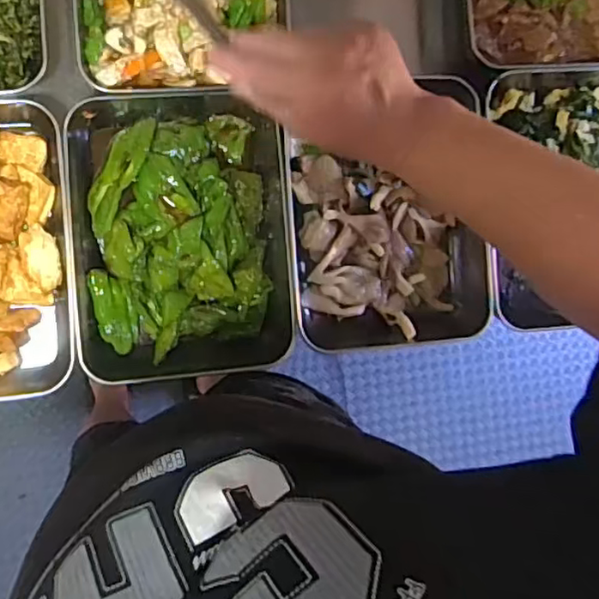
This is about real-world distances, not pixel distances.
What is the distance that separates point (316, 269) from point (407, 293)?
95 millimetres

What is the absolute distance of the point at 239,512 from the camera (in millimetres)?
333

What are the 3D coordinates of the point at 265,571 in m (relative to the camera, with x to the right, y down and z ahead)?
(-0.017, 0.116, 0.279)

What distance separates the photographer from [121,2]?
39.6cm

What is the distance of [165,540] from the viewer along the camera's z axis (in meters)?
0.33

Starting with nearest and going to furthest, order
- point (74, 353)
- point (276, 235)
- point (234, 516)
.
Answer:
1. point (234, 516)
2. point (74, 353)
3. point (276, 235)

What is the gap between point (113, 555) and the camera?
12.56 inches

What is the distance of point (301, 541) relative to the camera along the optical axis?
0.933 feet

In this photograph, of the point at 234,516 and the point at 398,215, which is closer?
the point at 234,516

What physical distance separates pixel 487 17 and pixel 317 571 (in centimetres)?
81.4

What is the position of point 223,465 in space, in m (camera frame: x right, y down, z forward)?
(-0.046, 0.093, 0.357)

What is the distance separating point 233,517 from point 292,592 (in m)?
0.07

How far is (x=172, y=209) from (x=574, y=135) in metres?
0.41

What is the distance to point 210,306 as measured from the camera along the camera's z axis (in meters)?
0.58

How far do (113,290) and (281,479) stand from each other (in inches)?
10.48

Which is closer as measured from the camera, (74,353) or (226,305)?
(74,353)

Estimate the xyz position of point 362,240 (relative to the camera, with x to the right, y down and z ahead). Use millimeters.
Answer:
(58, -61, 614)

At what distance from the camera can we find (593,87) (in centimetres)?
65.5

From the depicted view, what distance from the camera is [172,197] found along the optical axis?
54.7cm

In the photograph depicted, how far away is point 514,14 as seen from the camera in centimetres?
80.4

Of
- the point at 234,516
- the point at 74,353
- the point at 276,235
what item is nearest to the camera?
the point at 234,516

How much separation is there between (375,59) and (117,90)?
0.20 metres

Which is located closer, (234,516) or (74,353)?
(234,516)
